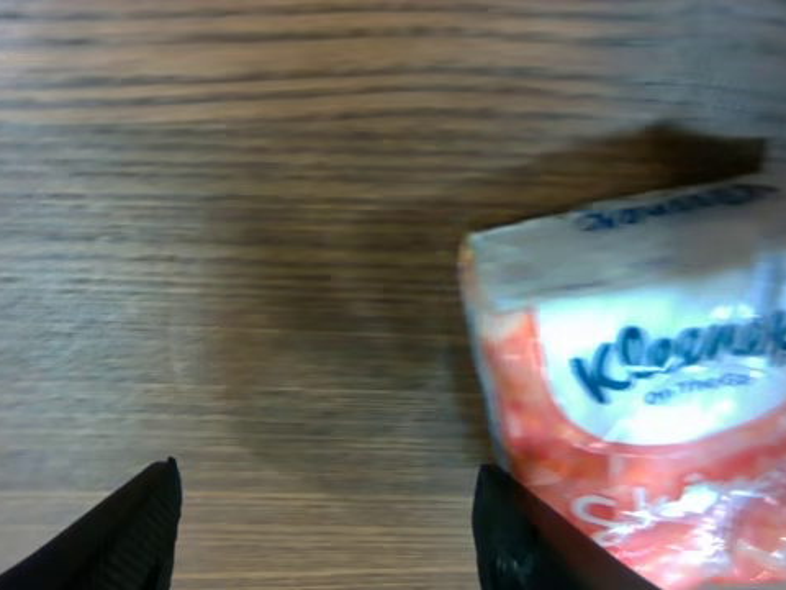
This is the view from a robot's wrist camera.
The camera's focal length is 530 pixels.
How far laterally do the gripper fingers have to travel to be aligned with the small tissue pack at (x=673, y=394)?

Close to 5.2 cm to the right.

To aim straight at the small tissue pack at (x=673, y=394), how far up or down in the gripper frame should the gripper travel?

About 2.5 cm up.

